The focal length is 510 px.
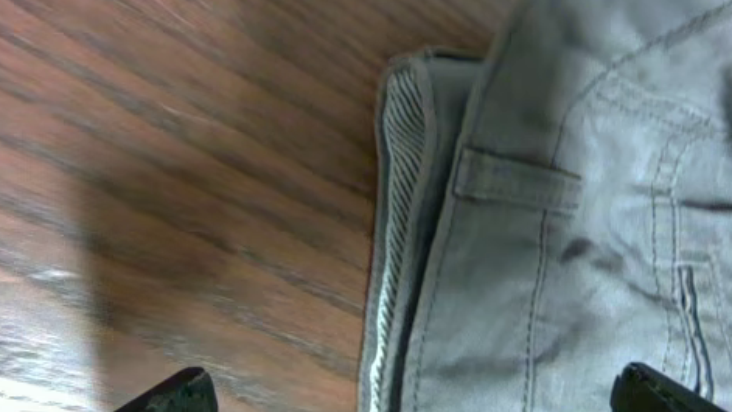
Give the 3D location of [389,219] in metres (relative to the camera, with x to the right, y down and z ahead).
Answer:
(0.007, 0.004, 0.144)

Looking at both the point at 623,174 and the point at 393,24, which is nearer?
the point at 393,24

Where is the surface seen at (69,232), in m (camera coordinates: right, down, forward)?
(-0.066, 0.006, 0.120)

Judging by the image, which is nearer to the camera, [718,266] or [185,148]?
[185,148]

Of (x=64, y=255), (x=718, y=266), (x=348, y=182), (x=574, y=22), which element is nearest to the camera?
(x=64, y=255)

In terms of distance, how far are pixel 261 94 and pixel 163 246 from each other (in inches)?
1.77

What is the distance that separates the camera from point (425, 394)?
0.14 m

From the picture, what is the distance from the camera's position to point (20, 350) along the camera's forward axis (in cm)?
11.7

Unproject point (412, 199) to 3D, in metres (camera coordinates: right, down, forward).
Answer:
(0.014, -0.002, 0.145)

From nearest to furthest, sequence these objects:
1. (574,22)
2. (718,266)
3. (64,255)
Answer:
1. (64,255)
2. (574,22)
3. (718,266)

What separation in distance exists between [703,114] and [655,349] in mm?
93

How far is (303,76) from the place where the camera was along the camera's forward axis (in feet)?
0.45

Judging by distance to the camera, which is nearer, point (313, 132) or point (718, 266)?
point (313, 132)

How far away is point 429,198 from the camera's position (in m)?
0.15

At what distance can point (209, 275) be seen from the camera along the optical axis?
0.13m

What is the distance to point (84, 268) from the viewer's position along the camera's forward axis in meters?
0.12

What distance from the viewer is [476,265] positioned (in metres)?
0.15

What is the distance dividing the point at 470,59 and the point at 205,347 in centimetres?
11.1

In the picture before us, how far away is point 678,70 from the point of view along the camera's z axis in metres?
0.18

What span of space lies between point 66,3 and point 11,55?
0.053 ft

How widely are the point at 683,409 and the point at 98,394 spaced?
121mm

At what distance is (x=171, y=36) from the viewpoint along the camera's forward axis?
127mm

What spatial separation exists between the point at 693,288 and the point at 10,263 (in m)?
0.21
